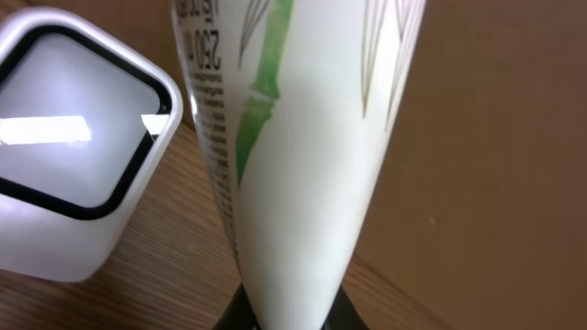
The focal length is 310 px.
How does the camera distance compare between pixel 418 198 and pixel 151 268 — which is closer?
pixel 151 268

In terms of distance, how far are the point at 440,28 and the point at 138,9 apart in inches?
8.02

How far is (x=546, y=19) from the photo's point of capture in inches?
6.18

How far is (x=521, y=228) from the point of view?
0.274 meters

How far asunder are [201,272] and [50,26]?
7.10 inches

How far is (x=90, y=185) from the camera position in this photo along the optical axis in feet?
0.483

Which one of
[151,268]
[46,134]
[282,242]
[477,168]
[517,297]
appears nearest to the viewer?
[282,242]

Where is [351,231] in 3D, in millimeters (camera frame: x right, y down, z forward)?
(12, 14, 65)

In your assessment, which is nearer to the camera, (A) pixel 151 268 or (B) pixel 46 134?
(B) pixel 46 134

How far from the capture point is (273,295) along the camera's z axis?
6.6cm

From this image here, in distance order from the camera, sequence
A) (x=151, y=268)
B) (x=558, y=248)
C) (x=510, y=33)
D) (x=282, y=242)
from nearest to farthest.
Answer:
(x=282, y=242)
(x=510, y=33)
(x=151, y=268)
(x=558, y=248)

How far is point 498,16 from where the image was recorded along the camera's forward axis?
0.162 meters

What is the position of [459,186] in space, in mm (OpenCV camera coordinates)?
(138, 18, 257)

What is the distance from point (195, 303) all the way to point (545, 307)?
0.446m

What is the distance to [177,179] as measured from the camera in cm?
24.9

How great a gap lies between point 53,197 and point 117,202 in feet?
0.086

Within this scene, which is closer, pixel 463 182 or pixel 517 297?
pixel 463 182

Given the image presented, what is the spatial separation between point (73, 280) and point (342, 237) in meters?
0.175

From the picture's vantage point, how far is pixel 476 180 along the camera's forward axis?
0.247 m

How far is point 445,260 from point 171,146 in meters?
0.308

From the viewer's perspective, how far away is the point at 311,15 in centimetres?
4.4

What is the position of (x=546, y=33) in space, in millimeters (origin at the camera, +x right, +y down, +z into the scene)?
(133, -69, 162)

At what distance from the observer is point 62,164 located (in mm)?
141
